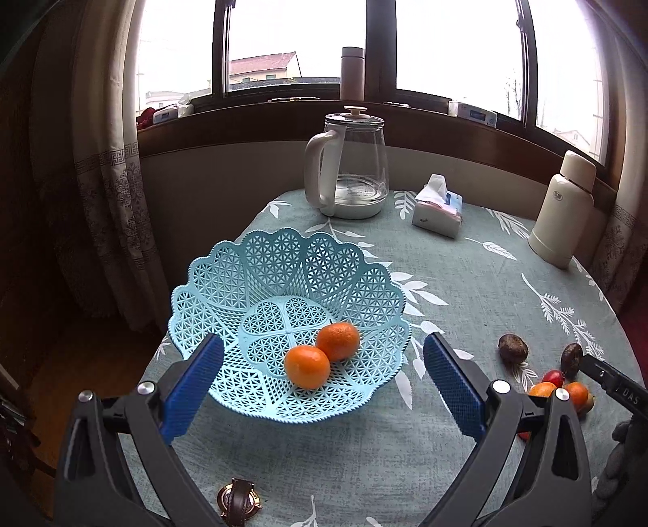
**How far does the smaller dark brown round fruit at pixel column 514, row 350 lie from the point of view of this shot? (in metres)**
about 0.199 metres

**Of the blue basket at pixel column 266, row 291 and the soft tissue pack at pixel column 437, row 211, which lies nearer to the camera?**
the blue basket

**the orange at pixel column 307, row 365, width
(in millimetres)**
about 37 millimetres

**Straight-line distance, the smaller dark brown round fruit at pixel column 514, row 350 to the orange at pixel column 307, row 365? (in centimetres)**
about 22.2 centimetres

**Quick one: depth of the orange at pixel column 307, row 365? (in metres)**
about 0.186 metres

